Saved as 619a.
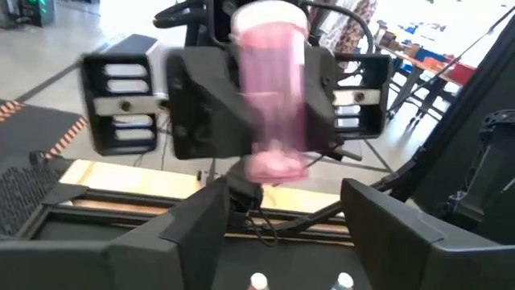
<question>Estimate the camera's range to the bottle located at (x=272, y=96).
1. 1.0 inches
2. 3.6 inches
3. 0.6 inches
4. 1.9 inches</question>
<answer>2.</answer>
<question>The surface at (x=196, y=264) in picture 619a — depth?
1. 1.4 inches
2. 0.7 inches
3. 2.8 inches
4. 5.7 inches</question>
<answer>3.</answer>
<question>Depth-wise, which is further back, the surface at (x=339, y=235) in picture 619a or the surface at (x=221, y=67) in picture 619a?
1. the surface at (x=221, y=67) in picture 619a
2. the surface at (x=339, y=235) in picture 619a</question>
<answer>2.</answer>
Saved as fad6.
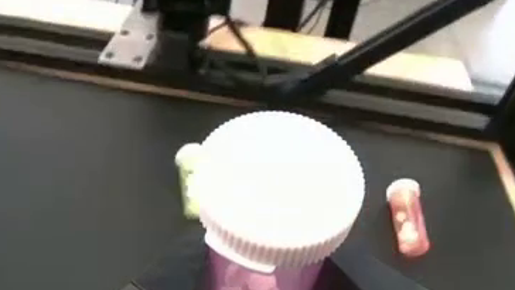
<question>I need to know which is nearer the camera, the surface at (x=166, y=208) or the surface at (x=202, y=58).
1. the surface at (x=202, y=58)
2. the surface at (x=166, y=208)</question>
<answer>2.</answer>
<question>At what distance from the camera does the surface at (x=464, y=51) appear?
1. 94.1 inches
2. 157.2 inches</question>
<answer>1.</answer>
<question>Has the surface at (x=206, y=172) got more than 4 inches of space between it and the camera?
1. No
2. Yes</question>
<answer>1.</answer>
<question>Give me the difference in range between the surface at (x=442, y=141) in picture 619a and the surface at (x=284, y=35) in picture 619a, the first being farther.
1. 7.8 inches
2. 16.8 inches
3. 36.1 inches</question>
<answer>2.</answer>
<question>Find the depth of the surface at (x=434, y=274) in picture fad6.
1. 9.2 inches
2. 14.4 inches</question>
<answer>2.</answer>
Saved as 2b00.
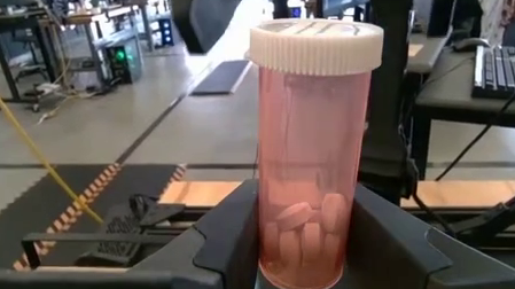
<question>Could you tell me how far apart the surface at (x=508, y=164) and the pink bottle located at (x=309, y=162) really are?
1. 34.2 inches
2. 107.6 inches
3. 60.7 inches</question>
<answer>2.</answer>
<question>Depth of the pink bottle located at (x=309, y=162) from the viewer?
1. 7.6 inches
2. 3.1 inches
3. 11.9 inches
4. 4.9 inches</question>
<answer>2.</answer>
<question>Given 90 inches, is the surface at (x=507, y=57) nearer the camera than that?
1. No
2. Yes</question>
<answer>2.</answer>
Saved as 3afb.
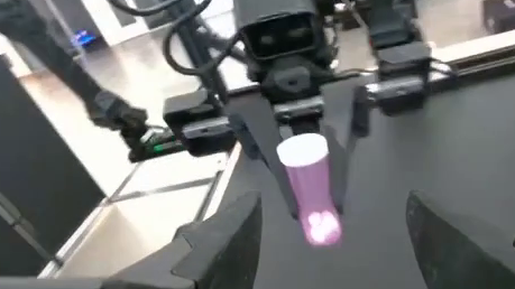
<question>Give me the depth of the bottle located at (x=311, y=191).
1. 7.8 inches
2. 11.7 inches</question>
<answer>1.</answer>
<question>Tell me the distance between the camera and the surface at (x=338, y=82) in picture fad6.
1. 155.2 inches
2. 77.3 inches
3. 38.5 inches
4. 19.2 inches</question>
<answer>4.</answer>
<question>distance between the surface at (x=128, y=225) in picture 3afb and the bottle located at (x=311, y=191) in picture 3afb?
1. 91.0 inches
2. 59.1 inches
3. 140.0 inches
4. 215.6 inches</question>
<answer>1.</answer>
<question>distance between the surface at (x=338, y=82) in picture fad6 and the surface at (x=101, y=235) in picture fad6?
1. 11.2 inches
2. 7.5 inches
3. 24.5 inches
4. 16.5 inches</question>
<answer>1.</answer>
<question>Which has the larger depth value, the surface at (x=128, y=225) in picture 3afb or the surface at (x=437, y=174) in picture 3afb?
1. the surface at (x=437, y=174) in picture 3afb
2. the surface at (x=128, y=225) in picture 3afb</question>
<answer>2.</answer>
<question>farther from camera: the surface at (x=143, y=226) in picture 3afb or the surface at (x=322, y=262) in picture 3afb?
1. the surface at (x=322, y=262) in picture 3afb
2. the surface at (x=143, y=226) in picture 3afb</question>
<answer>2.</answer>
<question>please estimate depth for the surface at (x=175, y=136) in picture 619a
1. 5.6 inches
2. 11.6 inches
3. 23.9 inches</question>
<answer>1.</answer>
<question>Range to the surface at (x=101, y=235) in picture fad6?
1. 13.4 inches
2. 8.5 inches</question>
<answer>1.</answer>
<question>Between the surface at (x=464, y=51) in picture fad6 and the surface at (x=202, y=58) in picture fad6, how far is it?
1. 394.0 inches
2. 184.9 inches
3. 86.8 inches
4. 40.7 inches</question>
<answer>3.</answer>
